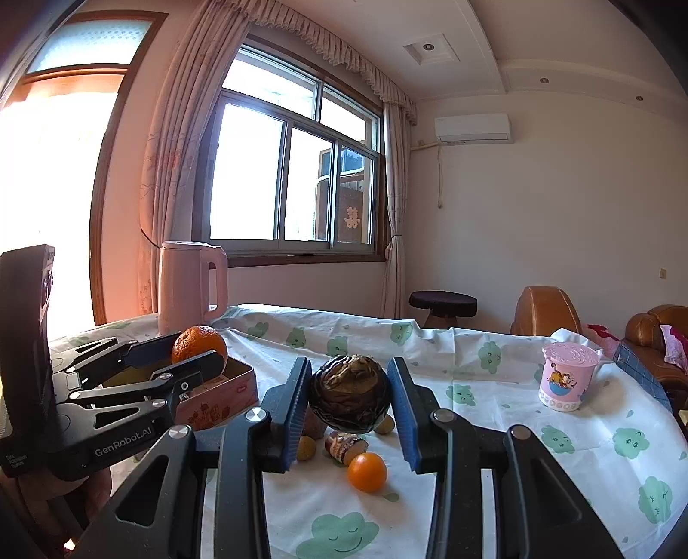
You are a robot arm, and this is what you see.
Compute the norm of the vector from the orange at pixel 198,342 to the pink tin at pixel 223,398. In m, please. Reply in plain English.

I get 0.150 metres.

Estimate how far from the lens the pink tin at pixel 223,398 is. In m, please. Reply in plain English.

0.274 metres.

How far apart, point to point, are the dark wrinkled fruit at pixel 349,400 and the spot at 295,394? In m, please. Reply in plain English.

About 0.022 metres apart.

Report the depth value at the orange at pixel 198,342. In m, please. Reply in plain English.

Close to 0.162 metres.

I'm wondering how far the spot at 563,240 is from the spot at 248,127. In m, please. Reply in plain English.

They're about 2.615 metres apart.

